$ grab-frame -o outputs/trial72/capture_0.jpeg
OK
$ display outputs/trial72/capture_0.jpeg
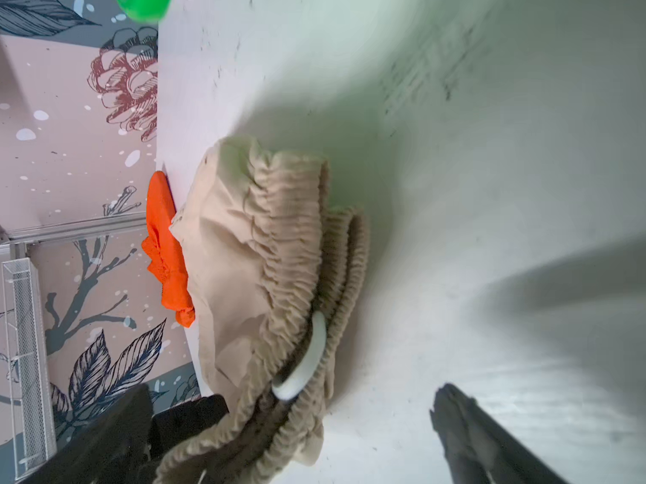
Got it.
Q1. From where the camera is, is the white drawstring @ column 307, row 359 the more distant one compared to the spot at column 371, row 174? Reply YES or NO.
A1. NO.

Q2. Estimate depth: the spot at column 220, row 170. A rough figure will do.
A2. Around 6 in.

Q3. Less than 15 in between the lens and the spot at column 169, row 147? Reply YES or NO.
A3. NO.

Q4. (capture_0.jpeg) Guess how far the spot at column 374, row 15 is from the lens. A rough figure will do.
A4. Estimated at 5 in.

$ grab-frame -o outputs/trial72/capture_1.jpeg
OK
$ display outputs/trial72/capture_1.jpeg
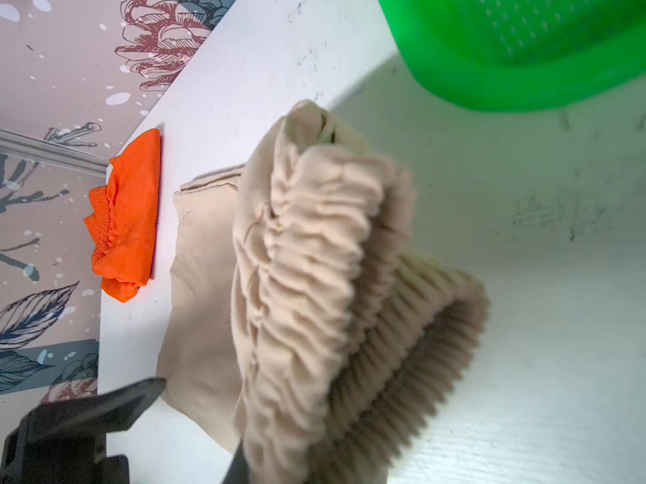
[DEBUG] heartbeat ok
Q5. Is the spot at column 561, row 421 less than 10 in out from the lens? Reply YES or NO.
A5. YES.

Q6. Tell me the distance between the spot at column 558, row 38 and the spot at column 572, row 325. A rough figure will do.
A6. It's about 6 in.

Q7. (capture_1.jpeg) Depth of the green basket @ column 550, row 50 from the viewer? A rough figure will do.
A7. Approximately 8 in.

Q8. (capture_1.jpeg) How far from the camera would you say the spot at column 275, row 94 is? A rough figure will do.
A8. About 14 in from the camera.

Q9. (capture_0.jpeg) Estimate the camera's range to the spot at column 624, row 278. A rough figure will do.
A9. I'd say 3 in.

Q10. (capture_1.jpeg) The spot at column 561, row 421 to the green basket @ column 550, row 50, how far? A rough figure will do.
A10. It comes to 8 in.

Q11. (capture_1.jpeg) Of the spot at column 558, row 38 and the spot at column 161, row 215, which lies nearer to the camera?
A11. The spot at column 558, row 38, I think.

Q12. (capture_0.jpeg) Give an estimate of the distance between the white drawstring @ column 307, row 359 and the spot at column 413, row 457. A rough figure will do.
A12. Roughly 4 in.

